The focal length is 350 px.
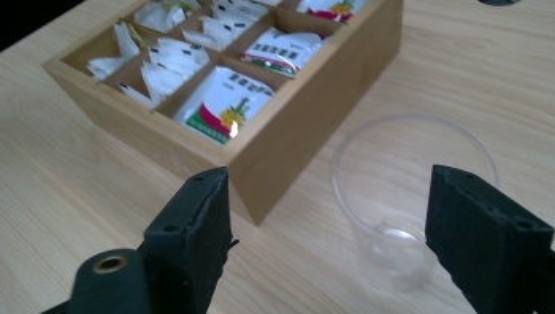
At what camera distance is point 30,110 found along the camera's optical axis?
40.9cm

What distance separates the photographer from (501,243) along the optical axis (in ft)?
0.213

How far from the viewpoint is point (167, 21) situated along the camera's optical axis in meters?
0.331

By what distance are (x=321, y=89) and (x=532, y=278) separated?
198mm

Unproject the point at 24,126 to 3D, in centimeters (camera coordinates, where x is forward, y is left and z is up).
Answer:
(39.3, 27.5, 3.4)

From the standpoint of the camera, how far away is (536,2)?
0.346 meters

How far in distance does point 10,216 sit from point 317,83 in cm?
29.1

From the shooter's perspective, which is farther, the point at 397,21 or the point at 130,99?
the point at 397,21

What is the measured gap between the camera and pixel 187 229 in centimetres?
6.9

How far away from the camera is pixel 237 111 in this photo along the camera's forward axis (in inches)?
9.20

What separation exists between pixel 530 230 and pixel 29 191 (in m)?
0.383

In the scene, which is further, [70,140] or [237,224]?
[70,140]

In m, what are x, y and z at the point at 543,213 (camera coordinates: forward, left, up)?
(0.215, -0.176, -0.037)

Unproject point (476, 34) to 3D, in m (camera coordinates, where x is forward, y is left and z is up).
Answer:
(0.334, -0.200, 0.123)

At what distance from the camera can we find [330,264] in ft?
0.737

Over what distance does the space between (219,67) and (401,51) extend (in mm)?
188

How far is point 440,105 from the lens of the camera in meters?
0.288

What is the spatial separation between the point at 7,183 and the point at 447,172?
394 mm

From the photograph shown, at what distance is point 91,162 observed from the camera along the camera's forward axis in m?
0.334

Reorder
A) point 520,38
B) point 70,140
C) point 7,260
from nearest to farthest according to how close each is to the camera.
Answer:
point 7,260 < point 520,38 < point 70,140

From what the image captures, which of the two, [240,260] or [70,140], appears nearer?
[240,260]

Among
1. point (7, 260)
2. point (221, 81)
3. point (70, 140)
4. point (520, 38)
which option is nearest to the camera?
point (221, 81)

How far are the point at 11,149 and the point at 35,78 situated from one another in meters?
0.123
